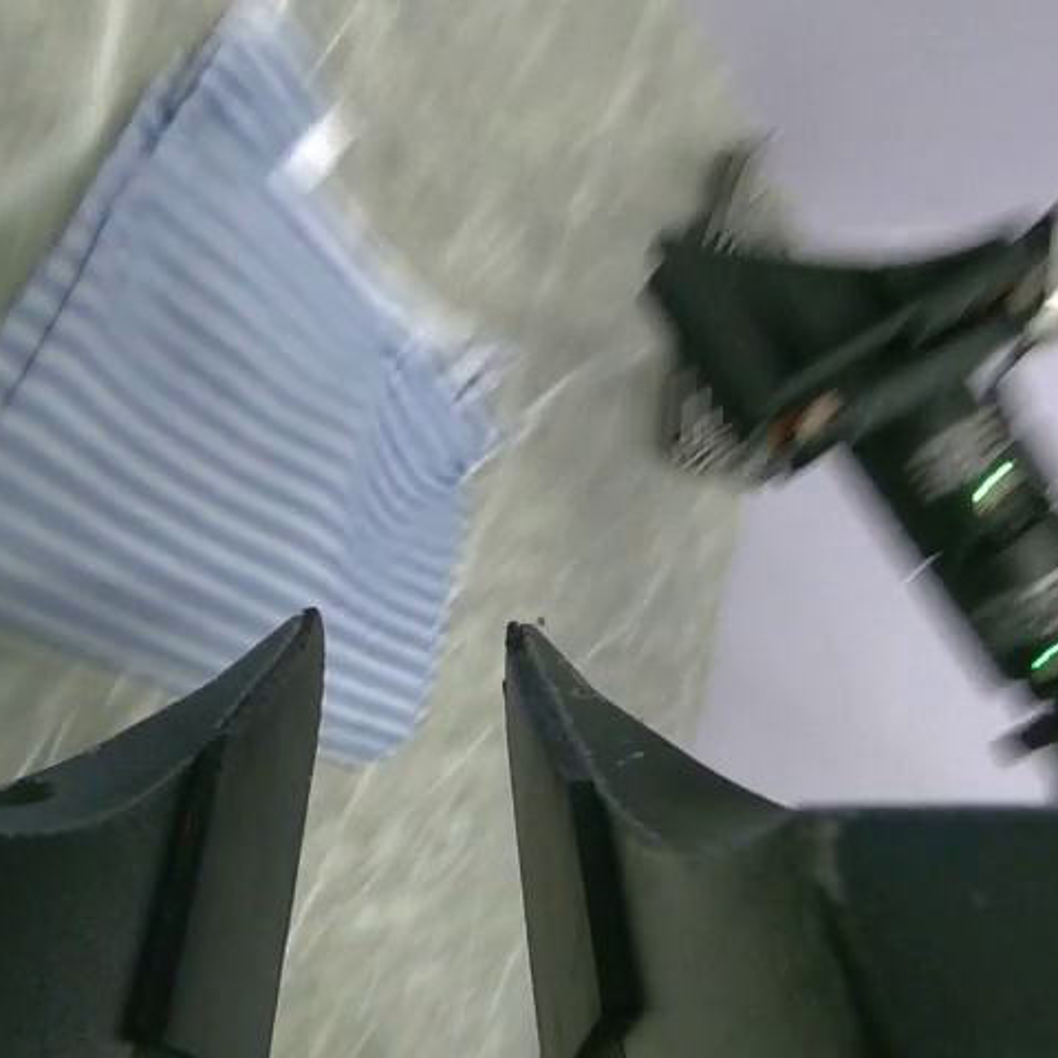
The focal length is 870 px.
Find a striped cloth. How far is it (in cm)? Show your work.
Location: (212, 435)
Edge pixels: (111, 666), (323, 108)
Size in the image = √((323 - 111)² + (666 - 108)²) = 597 px
True size ≈ 20.9 cm
Distance from the camera = focal length · true size / size in the image = 870 · 20.9 / 597 = 30.5 cm
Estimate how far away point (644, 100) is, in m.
0.508
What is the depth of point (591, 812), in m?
0.071
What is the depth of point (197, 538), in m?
0.295
